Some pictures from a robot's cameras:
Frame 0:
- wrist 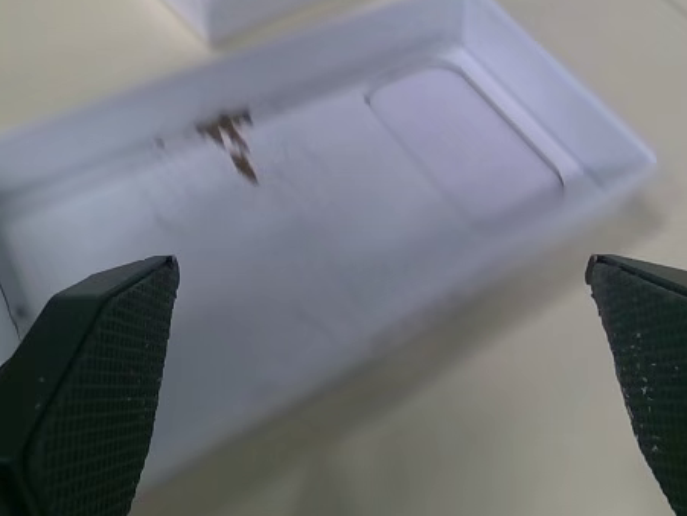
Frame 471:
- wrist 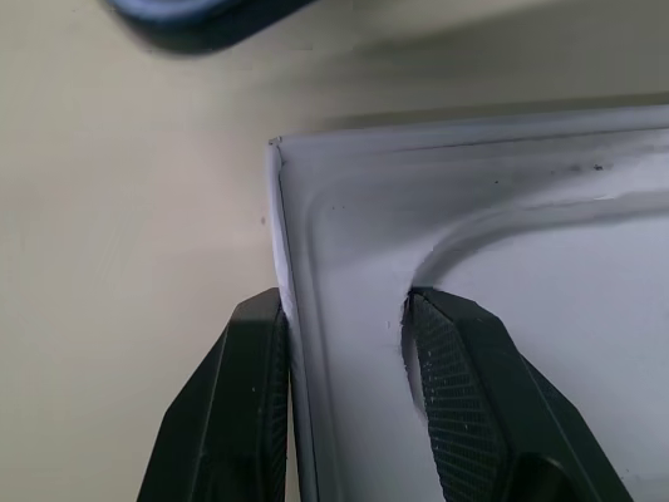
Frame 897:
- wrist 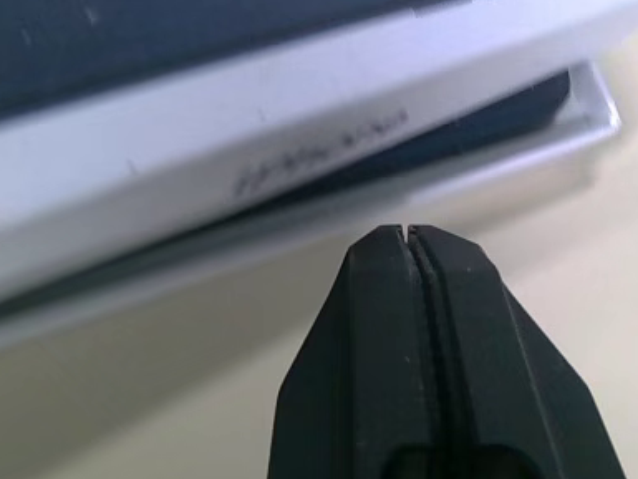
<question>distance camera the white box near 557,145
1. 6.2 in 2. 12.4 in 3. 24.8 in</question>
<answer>1. 6.2 in</answer>
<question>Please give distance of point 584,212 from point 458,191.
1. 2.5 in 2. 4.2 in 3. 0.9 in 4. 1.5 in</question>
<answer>4. 1.5 in</answer>
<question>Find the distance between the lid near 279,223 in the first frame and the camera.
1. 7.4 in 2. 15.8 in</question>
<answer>1. 7.4 in</answer>
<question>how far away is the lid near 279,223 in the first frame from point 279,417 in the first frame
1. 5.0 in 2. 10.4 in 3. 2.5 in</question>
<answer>3. 2.5 in</answer>
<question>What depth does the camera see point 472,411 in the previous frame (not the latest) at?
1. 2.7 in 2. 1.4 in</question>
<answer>1. 2.7 in</answer>
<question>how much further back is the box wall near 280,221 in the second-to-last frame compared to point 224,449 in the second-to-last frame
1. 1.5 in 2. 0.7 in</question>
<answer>1. 1.5 in</answer>
